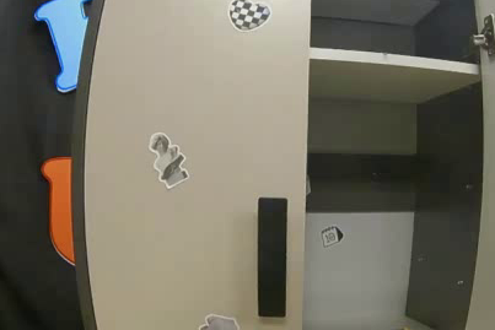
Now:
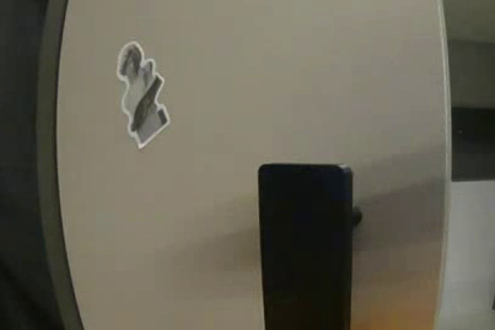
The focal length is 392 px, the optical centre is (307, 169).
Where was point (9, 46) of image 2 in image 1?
[13, 76]
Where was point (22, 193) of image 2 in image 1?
[23, 204]
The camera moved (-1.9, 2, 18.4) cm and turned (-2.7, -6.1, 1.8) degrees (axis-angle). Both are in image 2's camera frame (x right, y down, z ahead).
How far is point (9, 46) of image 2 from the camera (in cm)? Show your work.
In image 1: (13, 76)
Lens distortion: too large to triangulate
Depth by eye ≈ 59.2 cm
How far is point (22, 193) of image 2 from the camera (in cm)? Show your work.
In image 1: (23, 204)
Lens distortion: too large to triangulate
Depth by eye ≈ 60.5 cm
